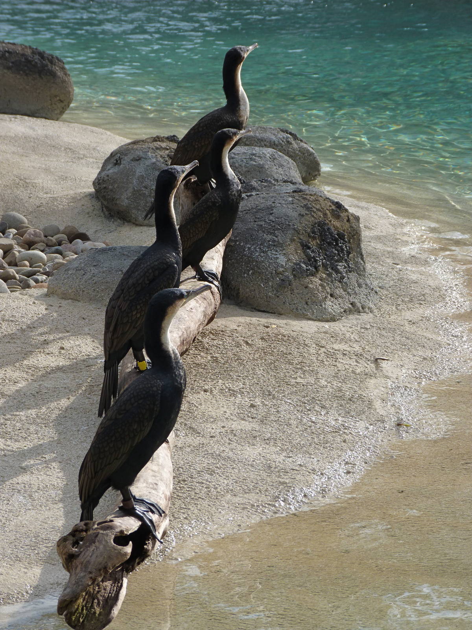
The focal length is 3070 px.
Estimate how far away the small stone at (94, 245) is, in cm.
1092.0
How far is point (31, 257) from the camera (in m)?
10.66
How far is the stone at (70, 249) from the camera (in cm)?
1100.0
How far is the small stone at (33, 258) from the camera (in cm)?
1069.3
